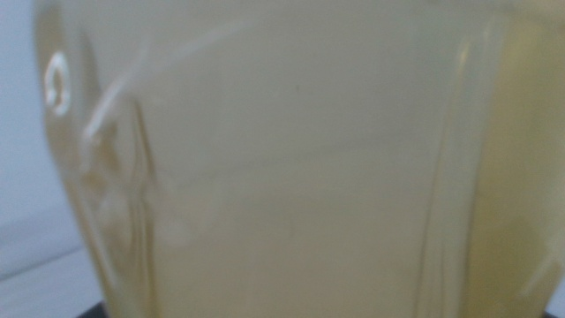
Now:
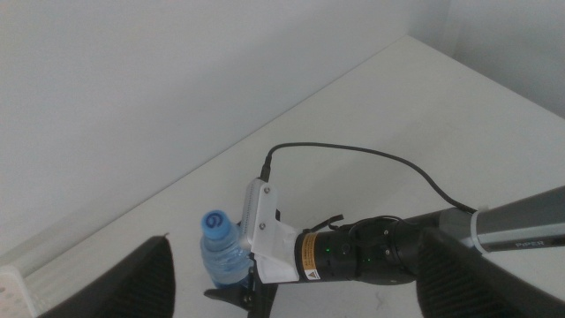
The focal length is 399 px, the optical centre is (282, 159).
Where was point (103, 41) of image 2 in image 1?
out of view
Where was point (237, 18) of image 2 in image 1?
out of view
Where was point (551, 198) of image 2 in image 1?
moved
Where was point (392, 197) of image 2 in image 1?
out of view
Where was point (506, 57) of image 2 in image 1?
out of view
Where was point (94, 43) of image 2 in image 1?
out of view
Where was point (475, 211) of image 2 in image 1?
moved
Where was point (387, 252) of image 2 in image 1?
moved
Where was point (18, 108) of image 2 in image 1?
out of view
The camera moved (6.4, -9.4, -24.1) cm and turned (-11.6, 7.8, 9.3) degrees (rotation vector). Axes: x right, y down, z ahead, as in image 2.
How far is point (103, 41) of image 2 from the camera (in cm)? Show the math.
In image 1: out of view, so can't triangulate
Estimated depth ≈ 48.2 cm
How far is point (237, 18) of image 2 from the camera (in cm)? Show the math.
In image 1: out of view, so can't triangulate
Estimated depth ≈ 59.2 cm
